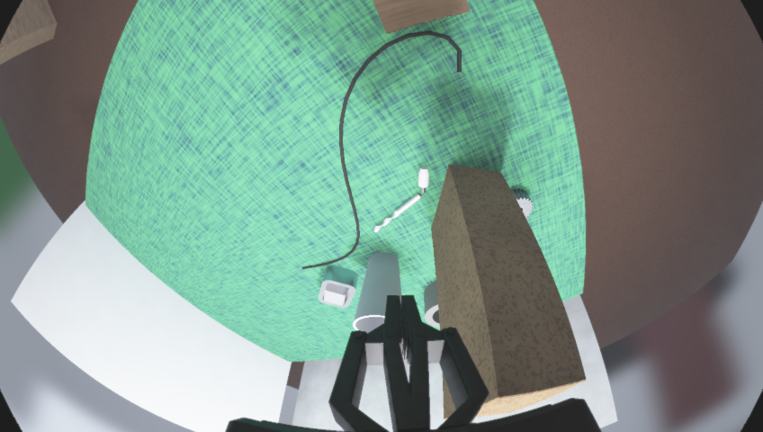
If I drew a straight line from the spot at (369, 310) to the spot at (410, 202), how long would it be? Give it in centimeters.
14.1 cm
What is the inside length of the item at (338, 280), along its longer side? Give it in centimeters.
6.2 cm
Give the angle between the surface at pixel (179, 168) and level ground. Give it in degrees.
0 deg
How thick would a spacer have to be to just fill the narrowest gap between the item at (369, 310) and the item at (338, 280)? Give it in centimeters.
2.8 cm
